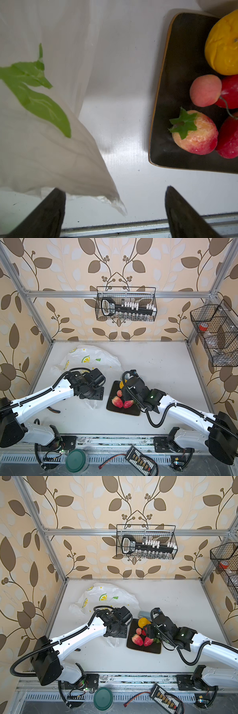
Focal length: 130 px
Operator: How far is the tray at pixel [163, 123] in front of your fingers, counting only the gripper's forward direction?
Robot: 11.0 cm
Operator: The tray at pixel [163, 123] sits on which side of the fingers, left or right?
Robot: right
